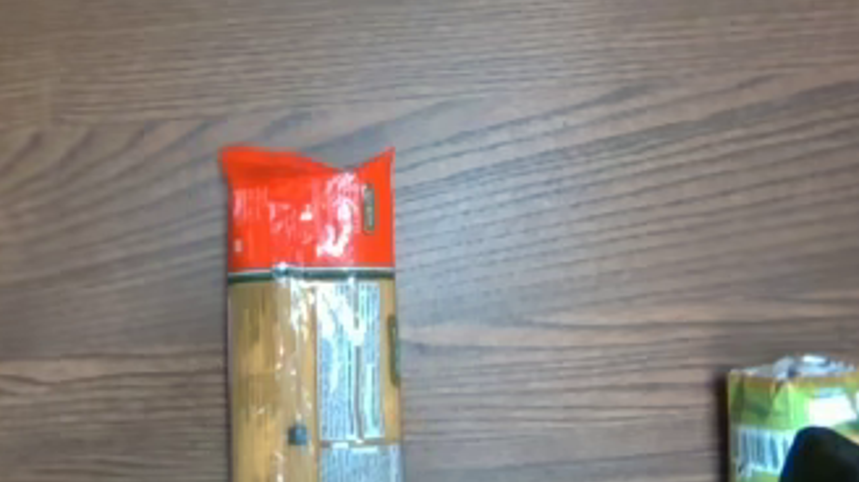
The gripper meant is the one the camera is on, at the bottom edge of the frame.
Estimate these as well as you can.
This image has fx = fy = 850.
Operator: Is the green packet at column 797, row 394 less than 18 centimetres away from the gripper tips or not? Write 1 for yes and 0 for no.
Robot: 0
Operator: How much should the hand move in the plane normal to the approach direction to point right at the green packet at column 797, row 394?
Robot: 22.6 centimetres right, 19.6 centimetres down
